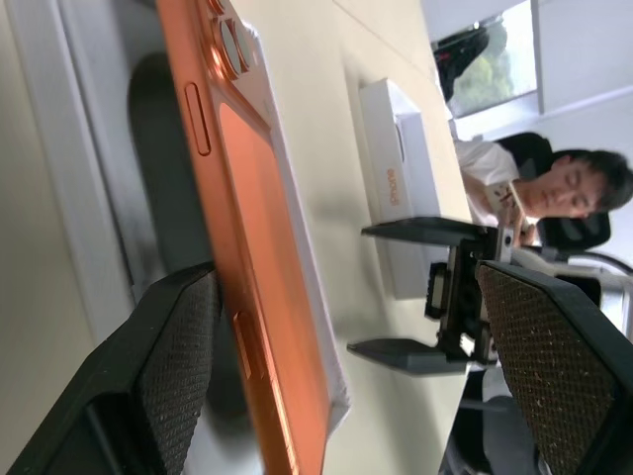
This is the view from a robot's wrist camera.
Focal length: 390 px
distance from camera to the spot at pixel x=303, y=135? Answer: roughly 24.3 centimeters
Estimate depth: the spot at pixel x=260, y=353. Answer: roughly 9.3 centimeters
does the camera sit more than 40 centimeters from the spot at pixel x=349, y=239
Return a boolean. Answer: false
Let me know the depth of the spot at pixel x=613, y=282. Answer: roughly 17.8 centimeters
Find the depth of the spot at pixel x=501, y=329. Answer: roughly 9.1 centimeters
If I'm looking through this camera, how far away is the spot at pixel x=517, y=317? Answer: roughly 8.3 centimeters
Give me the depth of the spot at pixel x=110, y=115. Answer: roughly 12.5 centimeters
